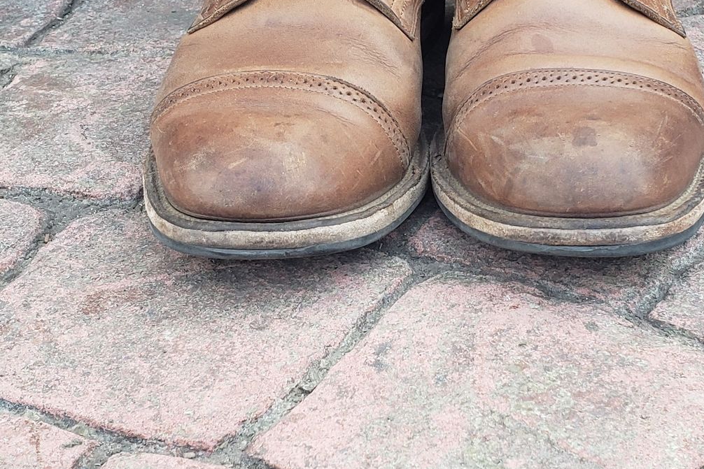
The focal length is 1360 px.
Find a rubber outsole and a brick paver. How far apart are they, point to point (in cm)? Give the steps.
Rubber outsole: pixel (285, 230), depth ≈ 51.6 cm
Brick paver: pixel (514, 425), depth ≈ 45.9 cm
Offset across the image ≈ 10.5 cm
Depth offset = 51.6 − 45.9 = 5.7 cm
Total distance = √(offset across the image² + depth offset²) = √(10.5² + 5.7²) = 11.9 cm
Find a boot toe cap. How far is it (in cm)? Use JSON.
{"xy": [577, 143], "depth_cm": 51.1}
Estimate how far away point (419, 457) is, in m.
0.449
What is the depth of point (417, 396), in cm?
47.3
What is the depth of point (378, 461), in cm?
44.9
